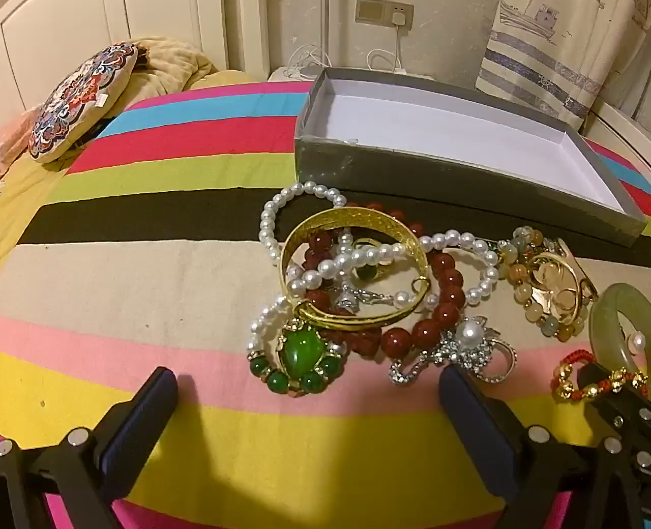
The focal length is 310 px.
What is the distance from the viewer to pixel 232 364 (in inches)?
4.64

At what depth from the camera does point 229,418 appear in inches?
4.08

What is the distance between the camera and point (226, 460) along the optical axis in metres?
0.093

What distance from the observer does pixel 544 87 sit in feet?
1.752

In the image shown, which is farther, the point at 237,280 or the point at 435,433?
the point at 237,280

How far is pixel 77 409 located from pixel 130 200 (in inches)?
5.63

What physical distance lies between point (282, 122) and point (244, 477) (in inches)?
10.16

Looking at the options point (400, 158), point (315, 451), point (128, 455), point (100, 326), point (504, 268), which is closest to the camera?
point (128, 455)

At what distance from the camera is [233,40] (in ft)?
2.467

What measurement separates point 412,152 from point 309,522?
179mm

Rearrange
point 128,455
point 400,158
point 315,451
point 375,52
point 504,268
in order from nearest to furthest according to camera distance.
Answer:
point 128,455, point 315,451, point 504,268, point 400,158, point 375,52

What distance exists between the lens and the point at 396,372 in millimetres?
115

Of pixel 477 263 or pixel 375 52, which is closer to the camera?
pixel 477 263

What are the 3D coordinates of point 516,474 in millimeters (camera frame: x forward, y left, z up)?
(53, -48, -50)

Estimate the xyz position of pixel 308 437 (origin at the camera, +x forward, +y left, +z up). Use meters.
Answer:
(0.101, 0.005, -0.062)

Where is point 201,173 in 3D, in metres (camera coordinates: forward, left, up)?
(0.202, 0.086, 0.065)

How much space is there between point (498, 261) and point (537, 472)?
0.359 feet

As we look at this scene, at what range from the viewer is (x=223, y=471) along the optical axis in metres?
0.090

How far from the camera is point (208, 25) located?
0.686 metres

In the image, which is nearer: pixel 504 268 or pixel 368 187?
pixel 504 268

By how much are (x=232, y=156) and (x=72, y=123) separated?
1.895 ft

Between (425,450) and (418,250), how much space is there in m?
0.082

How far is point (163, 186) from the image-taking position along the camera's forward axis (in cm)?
19.3
